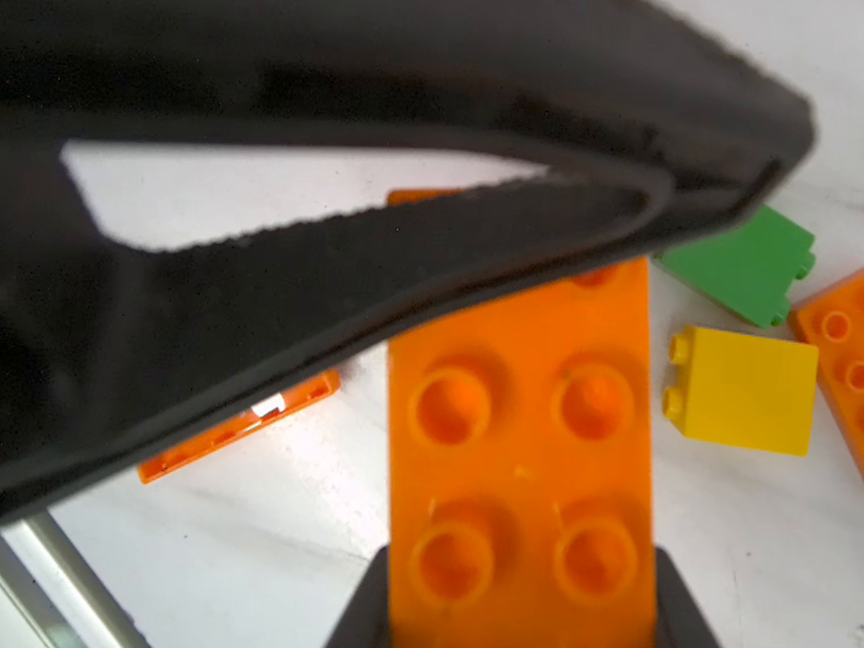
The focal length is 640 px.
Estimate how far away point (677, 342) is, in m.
0.200
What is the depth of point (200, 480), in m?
0.209
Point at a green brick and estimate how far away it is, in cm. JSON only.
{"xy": [747, 263], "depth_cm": 19.7}
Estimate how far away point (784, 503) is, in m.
0.210
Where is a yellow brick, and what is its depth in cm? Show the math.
Pixel: (742, 394)
Edge pixels: (676, 381), (813, 401)
Size in the image = √((813 - 676)² + (401 - 381)²) = 138 px
Physical size ≈ 4.2 cm
Distance from the camera = focal length · physical size / size in the image = 640 · 4.2 / 138 = 19.5 cm
